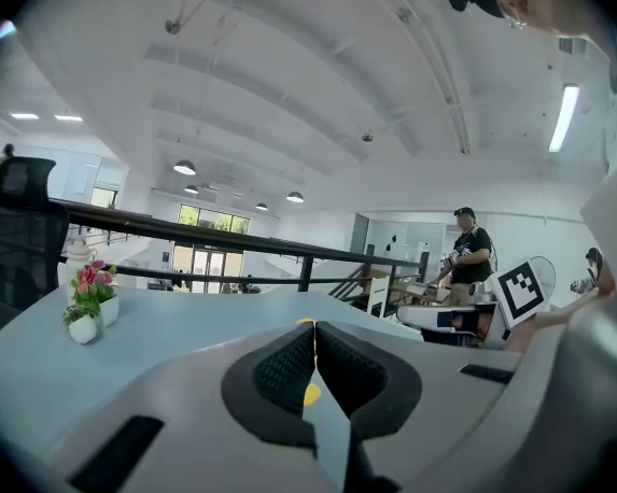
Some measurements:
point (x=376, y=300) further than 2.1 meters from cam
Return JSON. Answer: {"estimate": false}
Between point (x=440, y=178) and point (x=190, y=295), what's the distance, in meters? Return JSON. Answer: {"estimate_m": 4.722}
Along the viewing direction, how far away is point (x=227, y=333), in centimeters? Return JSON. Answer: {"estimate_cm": 39.3}
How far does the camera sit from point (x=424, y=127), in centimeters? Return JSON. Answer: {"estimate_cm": 225.5}
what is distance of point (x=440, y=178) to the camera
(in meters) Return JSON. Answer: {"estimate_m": 3.033}
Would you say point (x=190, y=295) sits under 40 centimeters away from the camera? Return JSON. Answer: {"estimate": false}
